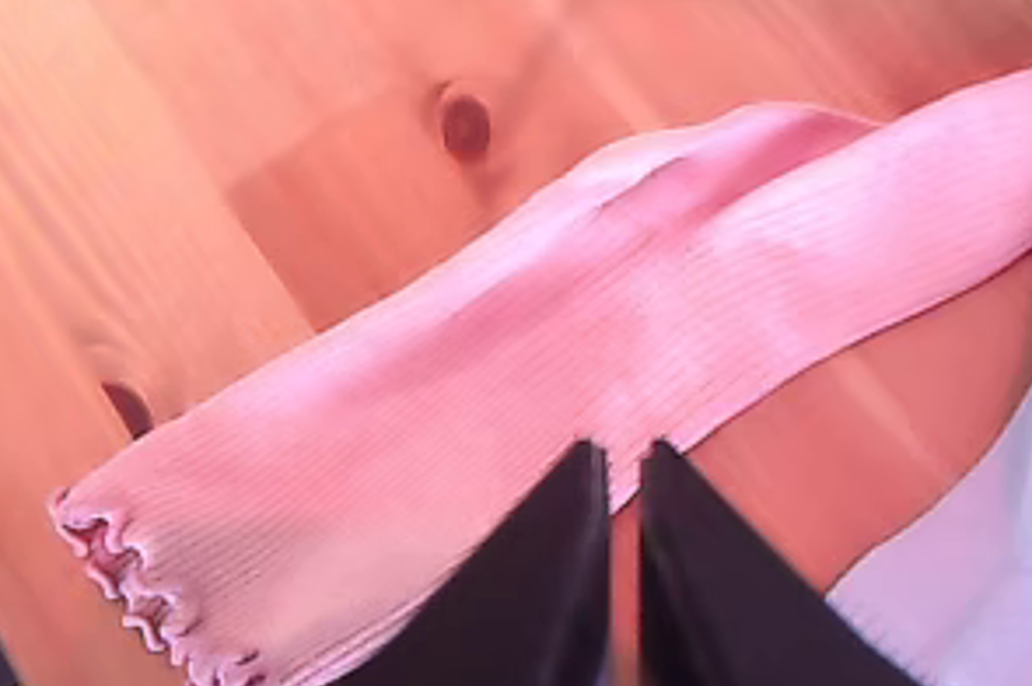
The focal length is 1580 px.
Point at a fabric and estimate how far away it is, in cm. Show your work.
Position in the image: (267, 537)
Edge pixels: (132, 626), (1023, 71)
Apparent size = √((1023 - 132)² + (626 - 71)²) = 1050 px
Physical size ≈ 21.4 cm
Distance = focal length · physical size / apparent size = 1580 · 21.4 / 1050 = 32.2 cm
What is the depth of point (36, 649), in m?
0.321
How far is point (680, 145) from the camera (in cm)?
34.3
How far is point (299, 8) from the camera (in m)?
0.385
